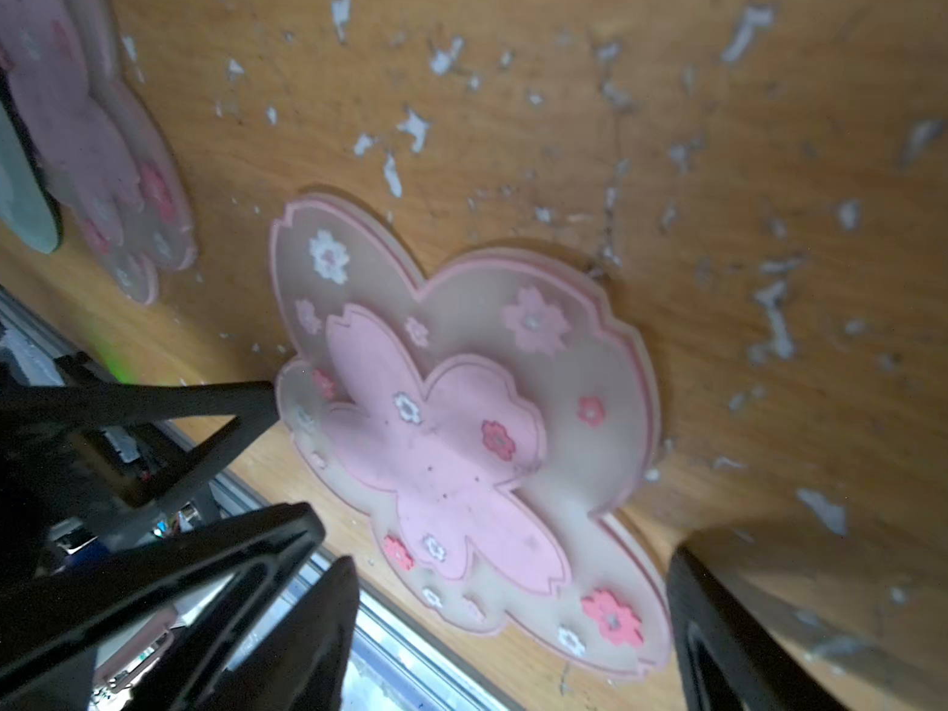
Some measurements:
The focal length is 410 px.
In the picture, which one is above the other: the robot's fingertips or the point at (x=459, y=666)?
The robot's fingertips appear above the point at (x=459, y=666) in the picture.
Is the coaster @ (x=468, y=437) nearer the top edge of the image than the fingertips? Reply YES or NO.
YES.
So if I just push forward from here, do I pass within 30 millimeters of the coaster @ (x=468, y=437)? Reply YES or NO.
YES
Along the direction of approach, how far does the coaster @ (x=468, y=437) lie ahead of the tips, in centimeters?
It's 2.7 centimeters.
